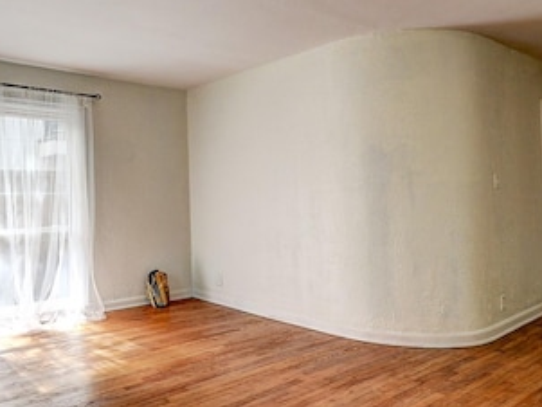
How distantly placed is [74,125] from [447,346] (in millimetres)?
3766

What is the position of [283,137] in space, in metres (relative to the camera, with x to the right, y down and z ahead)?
(0.07, -0.64, 4.57)

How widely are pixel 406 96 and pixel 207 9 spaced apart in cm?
179

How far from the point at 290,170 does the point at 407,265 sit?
1.31 metres

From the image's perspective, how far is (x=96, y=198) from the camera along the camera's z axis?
4.57 metres

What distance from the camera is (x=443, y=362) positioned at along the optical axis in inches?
143

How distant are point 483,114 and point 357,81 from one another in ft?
3.51

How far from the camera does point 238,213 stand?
16.4 feet

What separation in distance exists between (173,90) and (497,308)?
12.6ft

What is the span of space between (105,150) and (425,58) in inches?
121

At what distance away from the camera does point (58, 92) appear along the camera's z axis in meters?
4.12

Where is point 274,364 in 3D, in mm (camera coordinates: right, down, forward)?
(-16, 1152, 3403)

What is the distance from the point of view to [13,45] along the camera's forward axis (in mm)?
3448

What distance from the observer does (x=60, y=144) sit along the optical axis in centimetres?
416

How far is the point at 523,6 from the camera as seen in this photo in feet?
12.1

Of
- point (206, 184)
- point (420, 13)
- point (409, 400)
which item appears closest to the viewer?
point (409, 400)

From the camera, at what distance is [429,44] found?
13.1ft

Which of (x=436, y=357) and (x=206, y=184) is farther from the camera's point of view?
(x=206, y=184)

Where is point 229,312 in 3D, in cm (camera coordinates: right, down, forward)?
(-48, 114, 487)

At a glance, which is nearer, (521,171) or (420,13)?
(420,13)

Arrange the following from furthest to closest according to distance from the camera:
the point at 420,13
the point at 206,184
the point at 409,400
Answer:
the point at 206,184
the point at 420,13
the point at 409,400

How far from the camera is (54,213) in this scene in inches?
162
